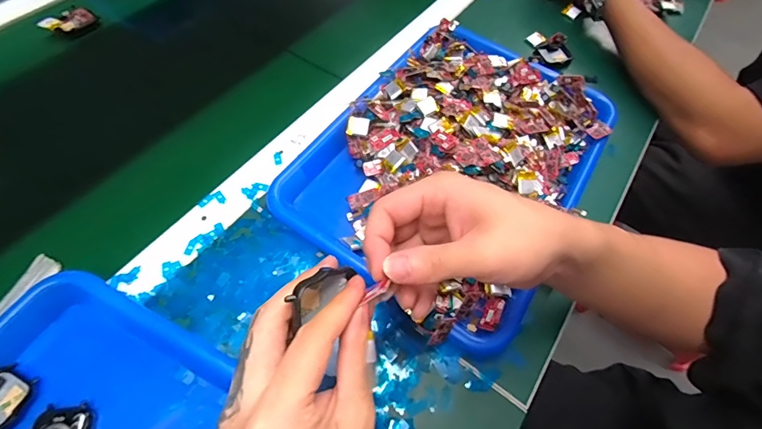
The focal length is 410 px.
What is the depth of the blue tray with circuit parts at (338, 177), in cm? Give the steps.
Opposite edges: (516, 54), (359, 273)
Physical span ≈ 27.9 cm
Apparent span = √((516 − 359)² + (273 − 54)²) = 269 px
Depth = focal length × physical span / apparent span = 410 × 27.9 / 269 = 42.5 cm
